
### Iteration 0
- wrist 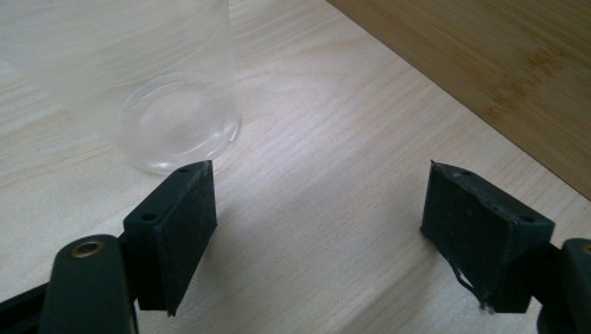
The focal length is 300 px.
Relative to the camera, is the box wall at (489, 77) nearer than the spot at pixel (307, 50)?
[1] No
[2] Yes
2


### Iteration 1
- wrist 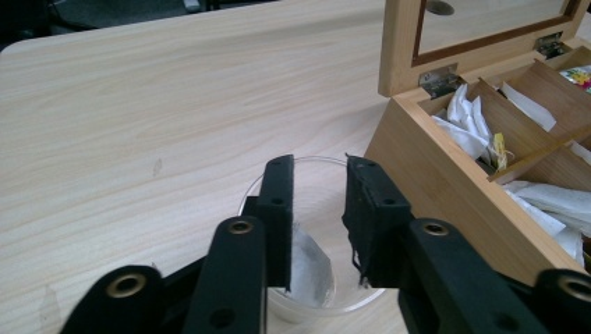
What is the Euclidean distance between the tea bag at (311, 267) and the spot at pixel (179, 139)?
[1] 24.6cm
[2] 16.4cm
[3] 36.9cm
2

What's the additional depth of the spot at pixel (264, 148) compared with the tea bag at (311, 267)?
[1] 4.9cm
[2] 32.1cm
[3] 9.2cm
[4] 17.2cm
3

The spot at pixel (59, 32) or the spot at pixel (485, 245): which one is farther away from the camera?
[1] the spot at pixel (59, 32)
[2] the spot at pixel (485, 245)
1

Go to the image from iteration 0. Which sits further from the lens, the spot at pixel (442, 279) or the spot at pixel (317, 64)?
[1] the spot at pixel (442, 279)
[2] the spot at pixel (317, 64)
2

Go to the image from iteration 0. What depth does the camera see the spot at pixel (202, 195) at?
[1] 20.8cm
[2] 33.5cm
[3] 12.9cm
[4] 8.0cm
4


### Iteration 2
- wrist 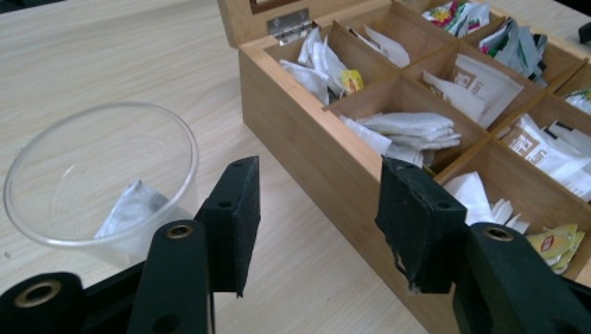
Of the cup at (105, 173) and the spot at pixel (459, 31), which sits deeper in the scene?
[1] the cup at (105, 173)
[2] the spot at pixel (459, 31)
2

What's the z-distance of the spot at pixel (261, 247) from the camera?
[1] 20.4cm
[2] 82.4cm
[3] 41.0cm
1

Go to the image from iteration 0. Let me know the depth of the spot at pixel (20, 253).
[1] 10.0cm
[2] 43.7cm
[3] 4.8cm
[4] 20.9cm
1

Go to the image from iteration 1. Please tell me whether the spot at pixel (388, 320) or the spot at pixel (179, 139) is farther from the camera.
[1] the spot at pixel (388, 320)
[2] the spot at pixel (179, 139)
2

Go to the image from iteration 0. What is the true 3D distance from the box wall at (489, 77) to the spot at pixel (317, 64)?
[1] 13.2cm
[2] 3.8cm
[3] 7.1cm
3

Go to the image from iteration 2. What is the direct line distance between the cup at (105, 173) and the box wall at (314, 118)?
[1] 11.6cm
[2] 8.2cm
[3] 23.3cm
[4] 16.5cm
1

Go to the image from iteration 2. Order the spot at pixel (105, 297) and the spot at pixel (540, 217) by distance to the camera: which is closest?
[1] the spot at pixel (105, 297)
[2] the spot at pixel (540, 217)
1

